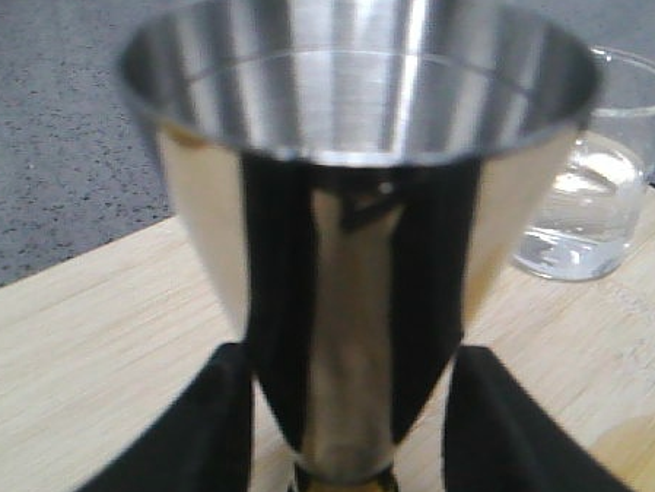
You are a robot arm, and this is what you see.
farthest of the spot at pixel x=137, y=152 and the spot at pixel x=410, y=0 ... spot at pixel x=137, y=152
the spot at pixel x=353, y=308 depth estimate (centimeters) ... 6.8
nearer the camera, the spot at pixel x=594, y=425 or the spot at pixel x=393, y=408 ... spot at pixel x=393, y=408
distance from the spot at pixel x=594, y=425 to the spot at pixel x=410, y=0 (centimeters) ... 12.4
